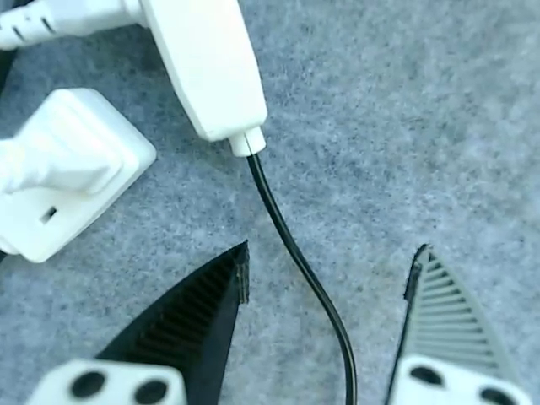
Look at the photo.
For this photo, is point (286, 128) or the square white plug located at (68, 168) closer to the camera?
The square white plug located at (68, 168) is nearer.

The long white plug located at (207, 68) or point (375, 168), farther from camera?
Point (375, 168), I'd say.

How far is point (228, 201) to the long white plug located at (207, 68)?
roughly 4.7cm

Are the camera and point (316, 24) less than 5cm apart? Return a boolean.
False

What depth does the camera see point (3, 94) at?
11.9cm.

